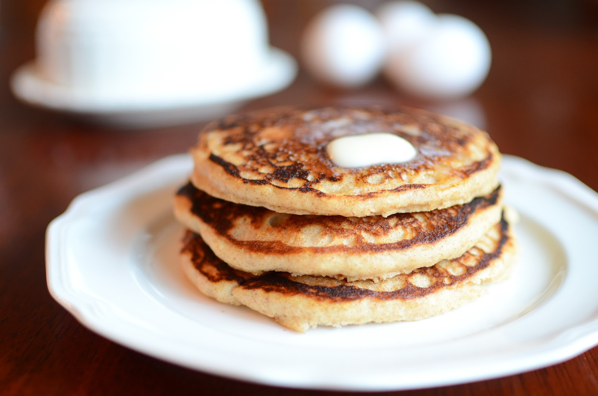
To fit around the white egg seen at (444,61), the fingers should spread 44 millimetres.
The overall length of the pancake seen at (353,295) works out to 101 millimetres.
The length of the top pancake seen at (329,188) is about 107 millimetres.
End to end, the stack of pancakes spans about 111 millimetres.
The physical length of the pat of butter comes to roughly 30 millimetres.
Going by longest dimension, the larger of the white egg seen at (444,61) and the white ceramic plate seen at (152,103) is the white ceramic plate.
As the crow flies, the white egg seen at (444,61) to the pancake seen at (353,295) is 292 millimetres.
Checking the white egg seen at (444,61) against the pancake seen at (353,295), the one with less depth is the pancake.
